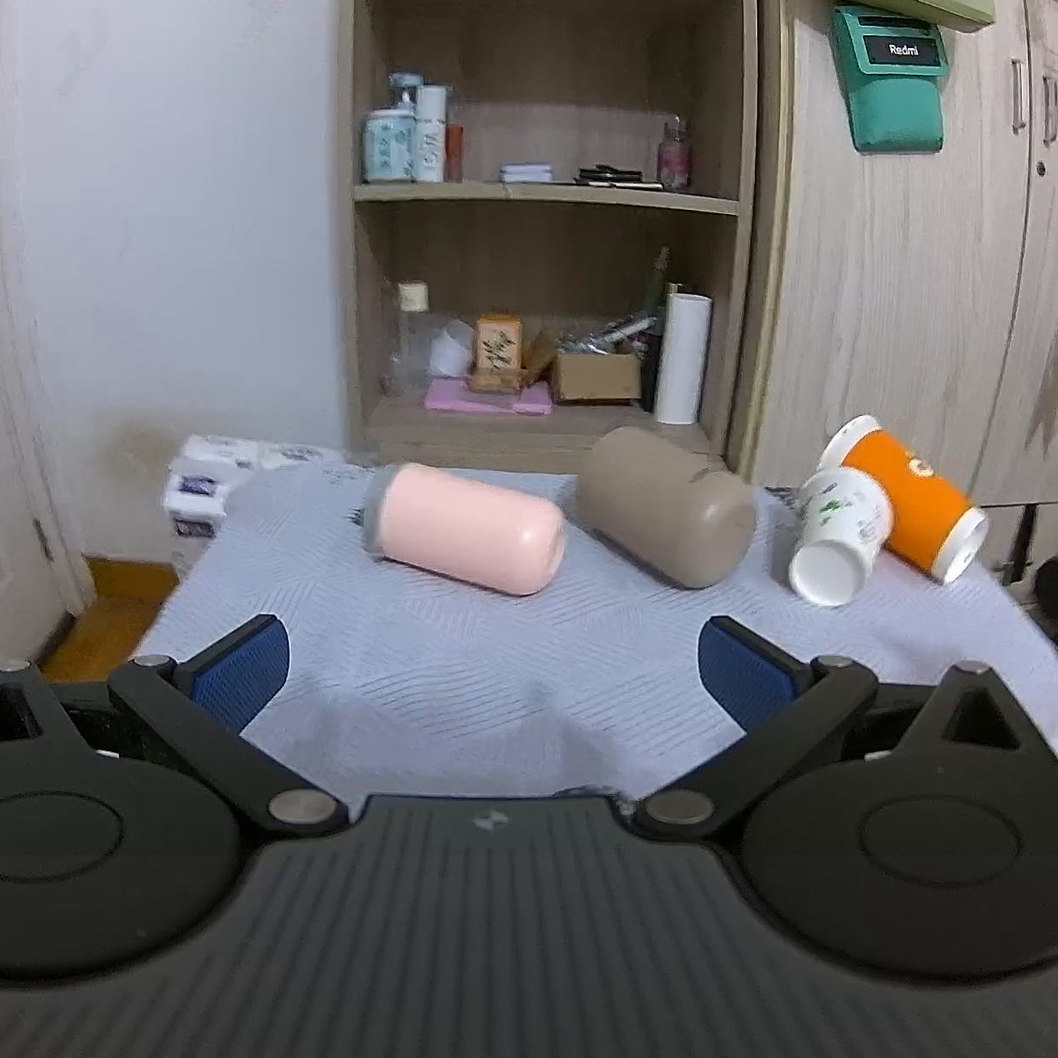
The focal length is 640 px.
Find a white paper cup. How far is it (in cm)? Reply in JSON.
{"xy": [837, 535], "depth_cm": 35.4}
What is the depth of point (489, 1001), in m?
0.036
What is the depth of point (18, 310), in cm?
108.1
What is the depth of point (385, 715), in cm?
29.2
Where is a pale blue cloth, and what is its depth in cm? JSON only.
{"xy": [444, 655], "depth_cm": 33.5}
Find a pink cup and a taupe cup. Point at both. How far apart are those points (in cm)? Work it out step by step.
Pink cup: pixel (469, 528), depth ≈ 37.0 cm
Taupe cup: pixel (663, 506), depth ≈ 37.7 cm
Difference in the image plane ≈ 11.7 cm
Depth difference = 37.7 - 37.0 = 0.7 cm
Straight-line distance = √(difference in the image plane² + depth difference²) = √(11.7² + 0.7²) = 11.7 cm
